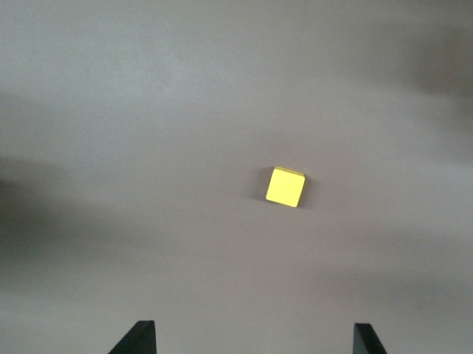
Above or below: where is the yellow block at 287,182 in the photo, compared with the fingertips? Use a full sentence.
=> In the photo, the yellow block at 287,182 is above the fingertips.
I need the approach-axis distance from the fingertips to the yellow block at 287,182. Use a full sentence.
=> Measured along the approach axis, the fingertips are short of the yellow block at 287,182 by 36.0 centimetres.
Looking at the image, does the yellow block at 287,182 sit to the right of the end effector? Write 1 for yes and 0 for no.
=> 1
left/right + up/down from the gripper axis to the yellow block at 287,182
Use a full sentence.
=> The in-plane displacement from the gripper axis to the yellow block at 287,182 amounts to 2.5 centimetres to the right and 6.0 centimetres up.
